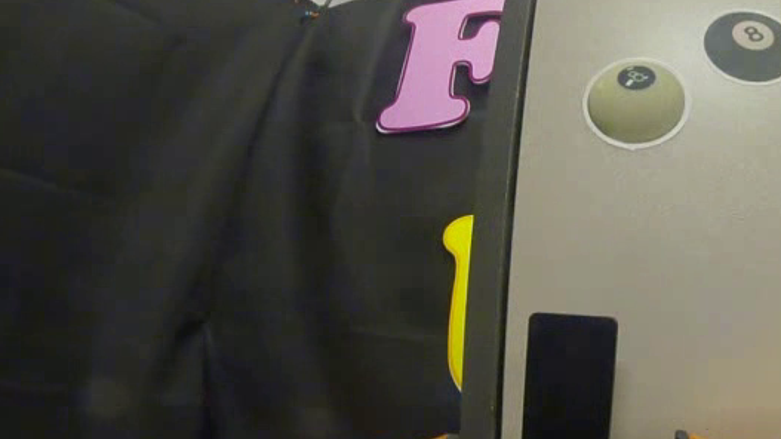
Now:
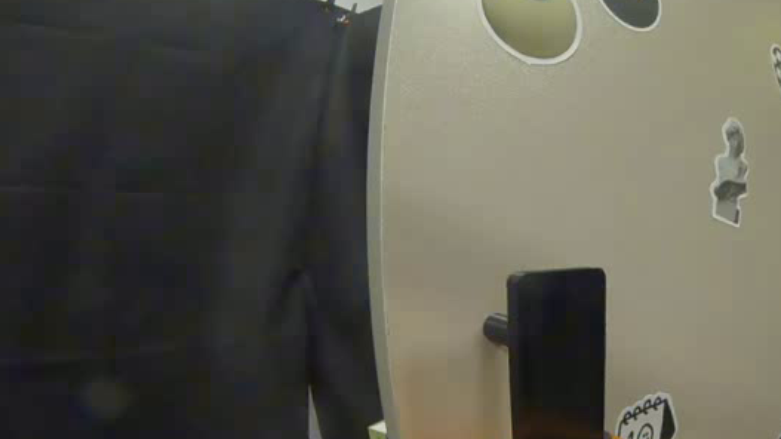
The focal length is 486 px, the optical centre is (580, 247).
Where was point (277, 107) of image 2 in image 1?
[210, 103]
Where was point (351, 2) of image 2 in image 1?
out of view
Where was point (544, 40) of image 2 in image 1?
moved
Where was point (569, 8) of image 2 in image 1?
moved
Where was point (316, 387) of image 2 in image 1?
out of view
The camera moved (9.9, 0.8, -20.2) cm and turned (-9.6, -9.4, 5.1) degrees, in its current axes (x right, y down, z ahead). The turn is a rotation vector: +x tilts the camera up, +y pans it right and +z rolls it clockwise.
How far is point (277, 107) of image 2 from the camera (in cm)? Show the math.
Same point in image 1: (210, 103)
Lens distortion: too large to triangulate
Estimated depth ≈ 88.0 cm
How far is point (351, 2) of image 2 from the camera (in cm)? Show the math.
Same point in image 1: out of view, so can't triangulate
Estimated depth ≈ 109.2 cm
